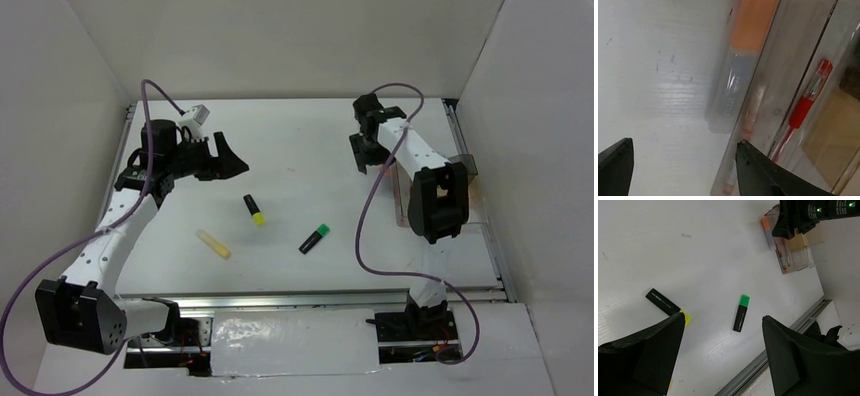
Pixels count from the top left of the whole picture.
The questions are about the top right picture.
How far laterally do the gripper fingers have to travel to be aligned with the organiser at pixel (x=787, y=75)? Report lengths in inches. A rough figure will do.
3 inches right
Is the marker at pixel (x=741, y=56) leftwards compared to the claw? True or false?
False
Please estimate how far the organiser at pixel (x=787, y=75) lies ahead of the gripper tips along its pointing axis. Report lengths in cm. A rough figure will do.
10 centimetres
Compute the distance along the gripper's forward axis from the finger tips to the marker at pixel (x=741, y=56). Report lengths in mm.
92 millimetres
